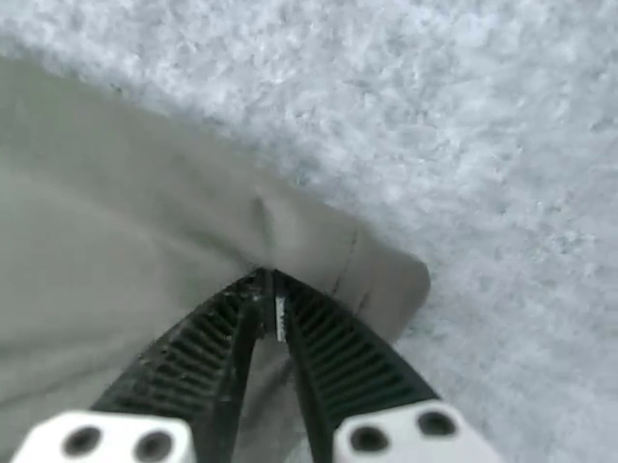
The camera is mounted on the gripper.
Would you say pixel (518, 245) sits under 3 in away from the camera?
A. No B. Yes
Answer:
A
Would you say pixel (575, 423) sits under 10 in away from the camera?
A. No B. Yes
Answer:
B
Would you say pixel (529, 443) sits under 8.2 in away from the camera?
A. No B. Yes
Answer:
B
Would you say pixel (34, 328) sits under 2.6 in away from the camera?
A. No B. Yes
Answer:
A
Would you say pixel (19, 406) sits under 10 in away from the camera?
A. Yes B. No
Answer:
A
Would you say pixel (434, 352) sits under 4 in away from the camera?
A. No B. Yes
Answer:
A
